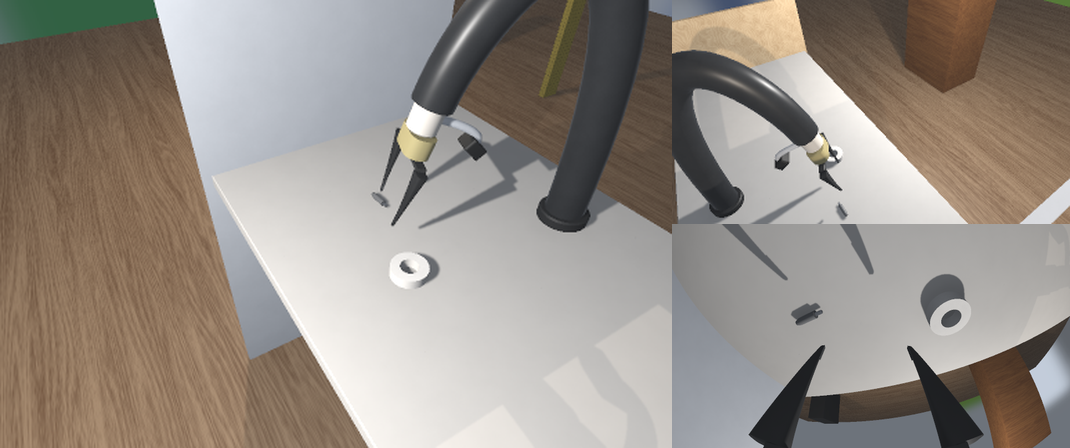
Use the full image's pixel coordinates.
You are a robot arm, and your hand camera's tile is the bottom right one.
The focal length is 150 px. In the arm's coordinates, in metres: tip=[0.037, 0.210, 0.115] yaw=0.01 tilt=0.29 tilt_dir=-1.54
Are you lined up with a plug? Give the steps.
Plug: at (808, 317)
Where the gripper would land: (865, 317)
Gap right in the image ≈ -0.077 m
Gap up in the image ≈ 0.009 m
Image right, in the arm's axes = (cos(yaw), sin(yaw)) = (cos(0.01), sin(0.01)) = (1.000, 0.010)
Image up, in the arm's axes = (-sin(yaw), cos(yaw)) = (-0.010, 1.000)
Move = gap right · image right + gap up · image up = -0.077 · (1.000, 0.010) + 0.009 · (-0.010, 1.000) = (-0.077, 0.008) m
New position = tip + move = (0.037, 0.210) + (-0.077, 0.008) = (-0.040, 0.218) m
Length of the move = √((-0.077)² + 0.008²) = 0.077 m
Lined up (within 0.02 m)? 0.077 ≥ 0.02, so no
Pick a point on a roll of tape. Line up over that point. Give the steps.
Roll of tape: at (942, 306)
Where the gripper would land: (865, 317)
Gap right in the image ≈ 0.094 m
Gap up in the image ≈ 0.035 m
Image right, in the arm's axes = (cos(yaw), sin(yaw)) = (cos(0.01), sin(0.01)) = (1.000, 0.010)
Image up, in the arm's axes = (-sin(yaw), cos(yaw)) = (-0.010, 1.000)
Move = gap right · image right + gap up · image up = 0.094 · (1.000, 0.010) + 0.035 · (-0.010, 1.000) = (0.094, 0.036) m
New position = tip + move = (0.037, 0.210) + (0.094, 0.036) = (0.131, 0.246) m
Length of the move = √(0.094² + 0.036²) = 0.101 m
Lined up to begin with (within 0.02 m)? 0.101 ≥ 0.02, so no
